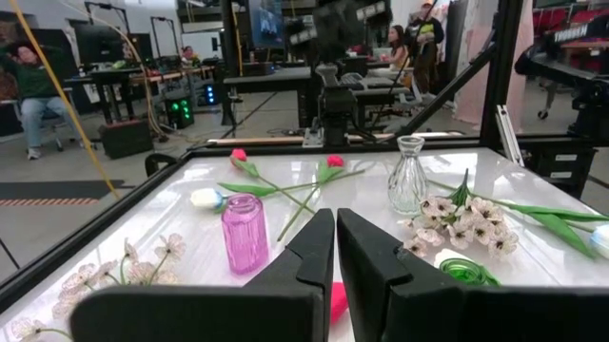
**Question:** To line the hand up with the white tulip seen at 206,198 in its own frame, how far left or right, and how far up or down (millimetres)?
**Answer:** 176 millimetres to the left / 152 millimetres down.

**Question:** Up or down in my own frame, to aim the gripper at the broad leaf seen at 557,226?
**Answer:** Down.

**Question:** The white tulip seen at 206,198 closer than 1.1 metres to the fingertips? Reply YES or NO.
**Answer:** YES.

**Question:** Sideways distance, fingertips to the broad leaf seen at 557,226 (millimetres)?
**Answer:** 306 millimetres to the right.

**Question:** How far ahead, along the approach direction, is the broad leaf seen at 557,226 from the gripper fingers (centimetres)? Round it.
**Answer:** Roughly 25 centimetres.

